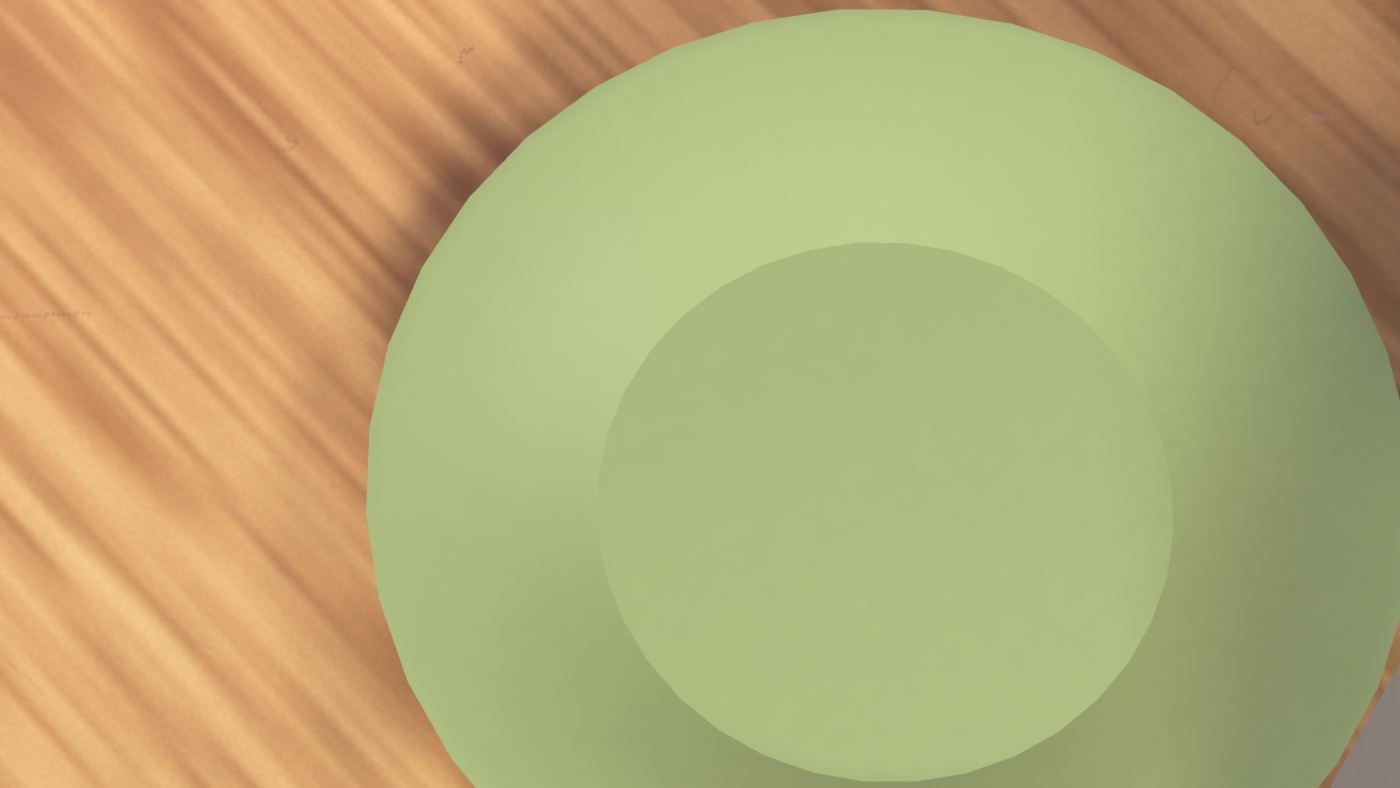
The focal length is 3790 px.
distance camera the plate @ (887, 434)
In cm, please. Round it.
60 centimeters

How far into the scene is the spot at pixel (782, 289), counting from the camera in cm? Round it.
61 centimeters

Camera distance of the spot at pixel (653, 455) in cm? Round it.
60 centimeters

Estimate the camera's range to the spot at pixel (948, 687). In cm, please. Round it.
59 centimeters

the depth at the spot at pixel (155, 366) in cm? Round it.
61 centimeters

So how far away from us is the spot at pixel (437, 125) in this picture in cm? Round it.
63 centimeters

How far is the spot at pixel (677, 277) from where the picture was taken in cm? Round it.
61 centimeters

